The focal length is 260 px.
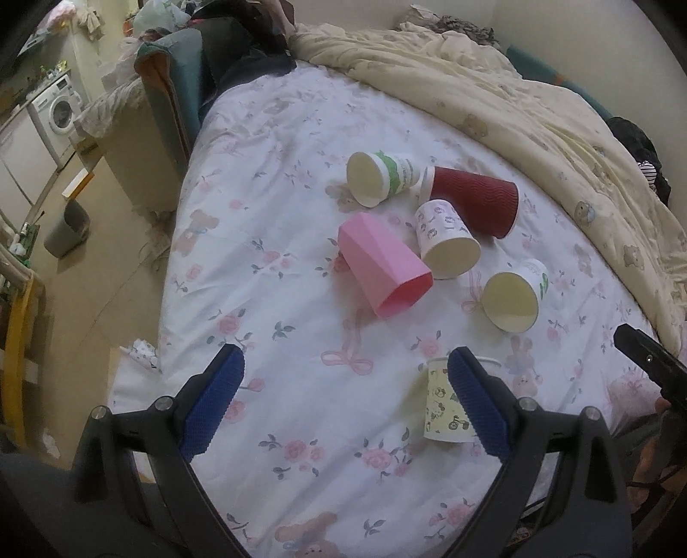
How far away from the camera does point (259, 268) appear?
270 mm

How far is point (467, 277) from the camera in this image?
300 millimetres

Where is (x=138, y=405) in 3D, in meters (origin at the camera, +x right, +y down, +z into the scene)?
(-0.483, 0.303, 0.417)

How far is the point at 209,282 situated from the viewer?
0.239 m

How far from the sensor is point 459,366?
101 mm

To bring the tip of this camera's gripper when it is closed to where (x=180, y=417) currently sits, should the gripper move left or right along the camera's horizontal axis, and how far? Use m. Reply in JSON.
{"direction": "left", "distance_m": 0.051}

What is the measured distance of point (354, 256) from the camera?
9.96 inches

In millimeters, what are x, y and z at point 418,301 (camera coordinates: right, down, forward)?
(79, 28, 277)

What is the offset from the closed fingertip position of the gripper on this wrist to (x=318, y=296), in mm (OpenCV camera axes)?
(-26, -14, 133)

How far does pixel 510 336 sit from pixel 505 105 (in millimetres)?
562

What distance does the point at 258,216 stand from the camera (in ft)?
0.970

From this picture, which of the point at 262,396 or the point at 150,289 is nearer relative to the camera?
the point at 262,396

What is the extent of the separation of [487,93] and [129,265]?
51.36 inches

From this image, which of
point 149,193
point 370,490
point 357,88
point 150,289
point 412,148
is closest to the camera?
point 370,490

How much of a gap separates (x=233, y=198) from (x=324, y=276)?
0.510ft

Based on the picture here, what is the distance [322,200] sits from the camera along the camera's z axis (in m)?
0.332

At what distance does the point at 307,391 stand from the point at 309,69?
0.811 m

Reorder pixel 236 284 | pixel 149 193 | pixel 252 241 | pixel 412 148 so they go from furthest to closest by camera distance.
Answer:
pixel 149 193 → pixel 412 148 → pixel 252 241 → pixel 236 284

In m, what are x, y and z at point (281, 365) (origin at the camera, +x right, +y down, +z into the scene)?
(-0.056, 0.079, 0.217)

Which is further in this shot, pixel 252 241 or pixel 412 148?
pixel 412 148

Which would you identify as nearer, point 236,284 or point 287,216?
point 236,284

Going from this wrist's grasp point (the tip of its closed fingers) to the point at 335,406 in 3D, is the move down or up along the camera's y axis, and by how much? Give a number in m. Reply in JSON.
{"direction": "down", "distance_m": 0.078}

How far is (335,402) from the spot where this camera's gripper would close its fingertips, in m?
0.111

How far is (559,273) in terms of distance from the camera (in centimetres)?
31.4

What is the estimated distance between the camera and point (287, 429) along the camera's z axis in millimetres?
189

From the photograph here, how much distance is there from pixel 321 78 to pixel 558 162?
0.611 meters

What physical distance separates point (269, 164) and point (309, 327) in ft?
0.814
